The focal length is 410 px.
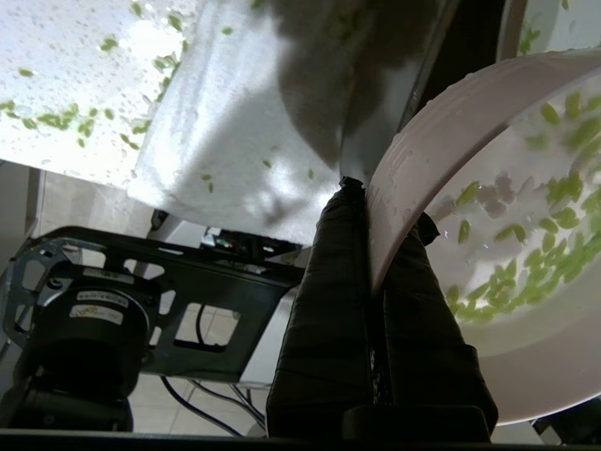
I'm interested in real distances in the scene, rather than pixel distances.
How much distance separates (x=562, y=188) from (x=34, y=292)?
0.407 m

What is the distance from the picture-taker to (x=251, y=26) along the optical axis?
12.53 inches

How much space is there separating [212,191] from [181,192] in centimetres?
2.7

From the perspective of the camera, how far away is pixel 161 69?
32.9cm

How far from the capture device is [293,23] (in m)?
0.320

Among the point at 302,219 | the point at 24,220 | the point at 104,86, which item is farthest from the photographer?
the point at 24,220

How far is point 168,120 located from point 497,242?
0.915 feet

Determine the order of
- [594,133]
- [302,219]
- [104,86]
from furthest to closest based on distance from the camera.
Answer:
[302,219]
[104,86]
[594,133]

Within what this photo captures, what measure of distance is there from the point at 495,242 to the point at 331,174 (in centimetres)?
24.8

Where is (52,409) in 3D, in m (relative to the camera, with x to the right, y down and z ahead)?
(-0.176, 0.131, 0.297)

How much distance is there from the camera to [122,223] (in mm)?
1336

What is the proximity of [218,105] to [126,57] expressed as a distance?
2.94 inches

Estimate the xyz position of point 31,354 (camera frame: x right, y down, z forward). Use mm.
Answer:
(-203, 98, 319)

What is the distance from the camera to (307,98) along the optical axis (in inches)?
13.83

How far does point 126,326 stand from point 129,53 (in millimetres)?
218

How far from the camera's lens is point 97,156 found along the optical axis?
35.6 cm

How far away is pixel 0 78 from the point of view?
0.312 meters

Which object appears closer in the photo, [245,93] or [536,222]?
[536,222]

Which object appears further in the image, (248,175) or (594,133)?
(248,175)

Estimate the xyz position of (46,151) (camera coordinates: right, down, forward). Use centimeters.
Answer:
(-20.8, -6.1, 34.6)

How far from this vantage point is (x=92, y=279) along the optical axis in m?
0.363

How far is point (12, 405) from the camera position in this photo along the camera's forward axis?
0.966 feet

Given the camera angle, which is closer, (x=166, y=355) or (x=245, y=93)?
(x=245, y=93)
